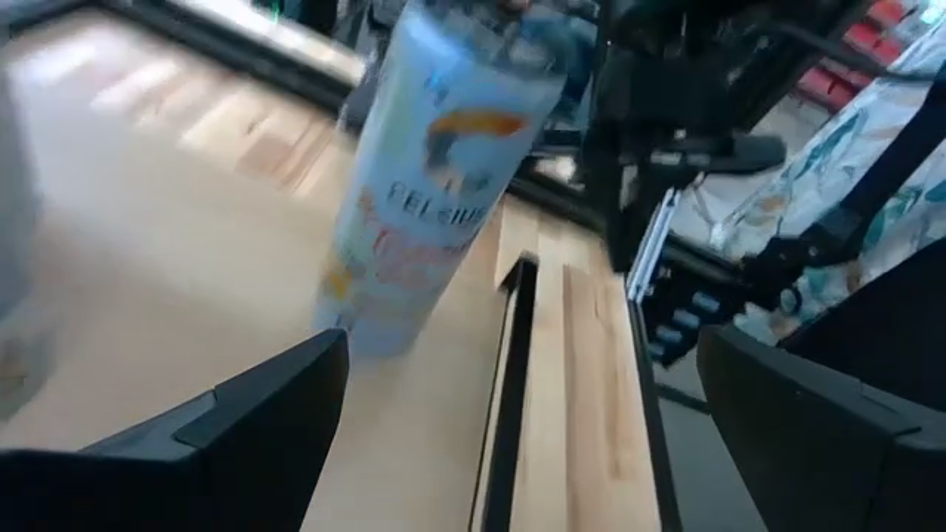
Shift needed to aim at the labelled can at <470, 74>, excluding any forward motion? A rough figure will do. left 1 centimetre and up 6 centimetres
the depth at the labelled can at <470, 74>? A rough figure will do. 15 centimetres
